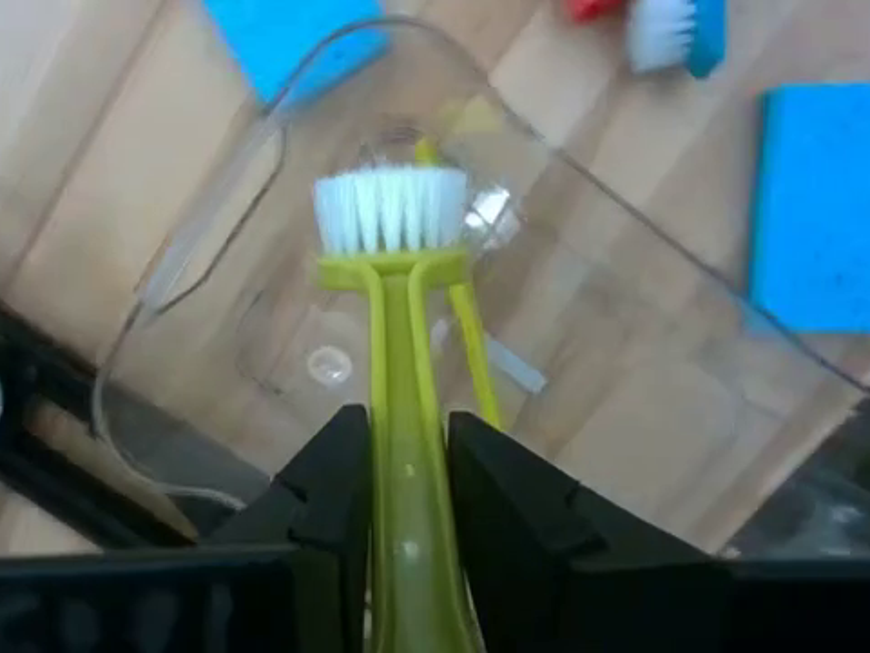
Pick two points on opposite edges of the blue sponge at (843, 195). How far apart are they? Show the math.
Real span ≈ 10.2 cm
Opposite edges: (837, 330), (848, 84)
Span in pixels = sqrt((848 - 837)^2 + (330 - 84)^2) = 246 px
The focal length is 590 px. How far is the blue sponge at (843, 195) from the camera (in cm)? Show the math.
Distance from the camera = focal length * real span / span in pixels = 590 * 10.2 / 246 = 24.5 cm
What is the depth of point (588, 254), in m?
0.27
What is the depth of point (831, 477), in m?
0.28
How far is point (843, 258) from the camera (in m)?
0.25
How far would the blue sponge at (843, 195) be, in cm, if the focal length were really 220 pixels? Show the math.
Distance from the camera = focal length * real span / span in pixels = 220 * 10.2 / 246 = 9.1 cm
